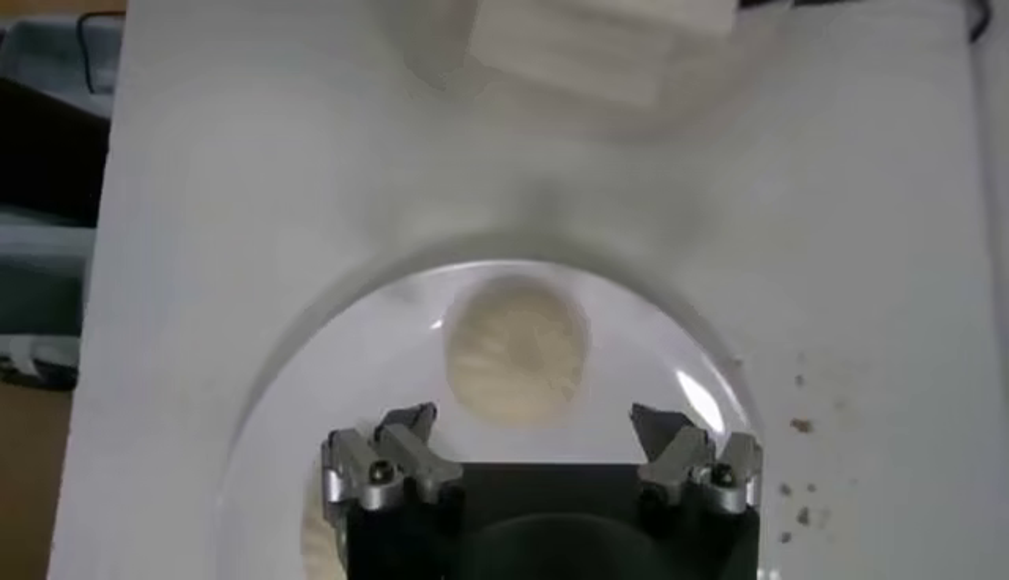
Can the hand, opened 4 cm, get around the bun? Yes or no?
No

